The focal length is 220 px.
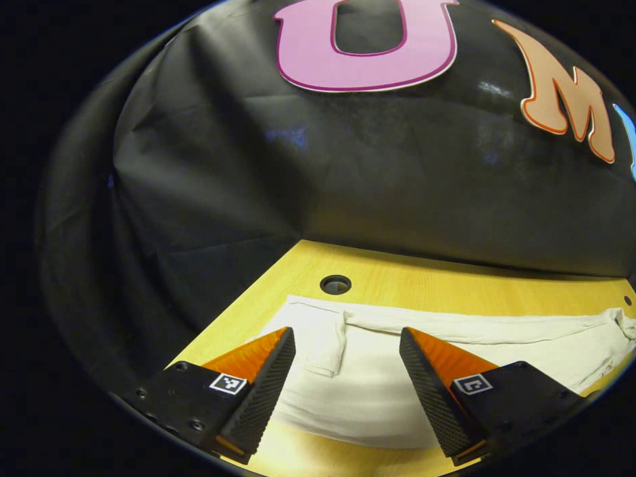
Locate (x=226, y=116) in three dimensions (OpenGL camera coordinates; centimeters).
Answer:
(-15.6, 21.7, -27.2)

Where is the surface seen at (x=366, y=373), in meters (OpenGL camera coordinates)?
(0.043, -0.157, -0.176)

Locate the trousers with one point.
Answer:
[496, 330]

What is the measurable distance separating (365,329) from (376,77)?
1.083 feet

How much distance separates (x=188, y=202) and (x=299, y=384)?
0.36 m

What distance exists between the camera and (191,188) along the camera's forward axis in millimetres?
329

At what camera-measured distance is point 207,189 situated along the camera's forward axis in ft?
1.11

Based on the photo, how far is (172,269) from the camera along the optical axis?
15.06 inches

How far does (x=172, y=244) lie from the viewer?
1.181ft

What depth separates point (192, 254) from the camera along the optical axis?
14.88 inches

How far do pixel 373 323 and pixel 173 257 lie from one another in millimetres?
396

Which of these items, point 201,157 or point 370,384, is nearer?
point 370,384

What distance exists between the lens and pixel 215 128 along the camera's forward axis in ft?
0.93

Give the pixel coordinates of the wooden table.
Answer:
(433, 280)

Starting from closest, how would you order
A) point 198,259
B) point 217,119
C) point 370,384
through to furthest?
point 370,384, point 217,119, point 198,259

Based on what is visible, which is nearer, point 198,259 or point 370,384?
point 370,384

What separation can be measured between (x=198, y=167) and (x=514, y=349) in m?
0.55

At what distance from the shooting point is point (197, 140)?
0.29m

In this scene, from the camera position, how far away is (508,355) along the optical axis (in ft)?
0.44
